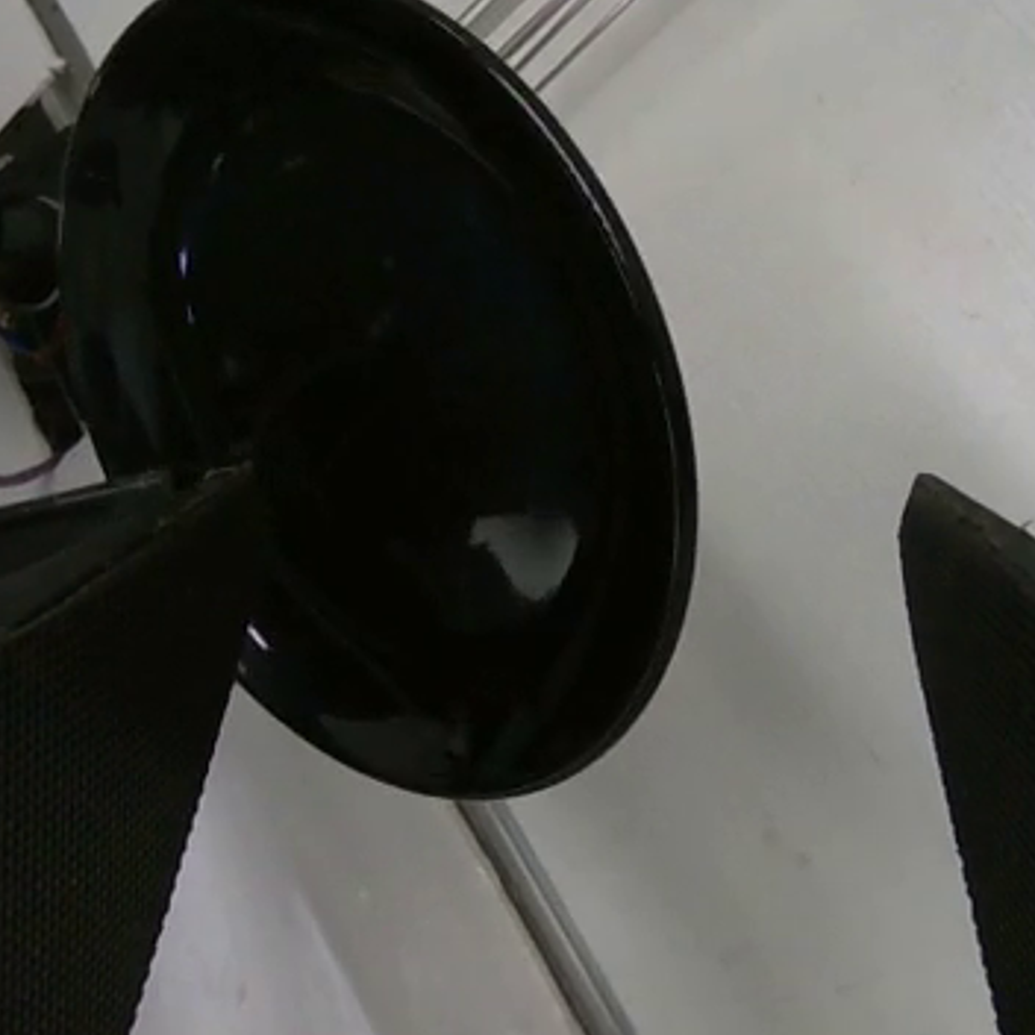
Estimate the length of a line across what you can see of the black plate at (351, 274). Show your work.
Real size ≈ 14.7 cm
Opposite edges: (153, 7), (613, 736)
Apparent size = sqrt((613 - 153)^2 + (736 - 7)^2) = 862 px
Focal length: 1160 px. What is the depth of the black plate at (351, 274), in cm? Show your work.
Depth = focal length * real size / apparent size = 1160 * 14.7 / 862 = 19.8 cm
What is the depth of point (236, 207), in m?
0.218
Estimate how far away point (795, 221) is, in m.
0.498
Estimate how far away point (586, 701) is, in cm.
19.3
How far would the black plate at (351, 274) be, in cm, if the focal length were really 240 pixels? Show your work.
Depth = focal length * real size / apparent size = 240 * 14.7 / 862 = 4.1 cm
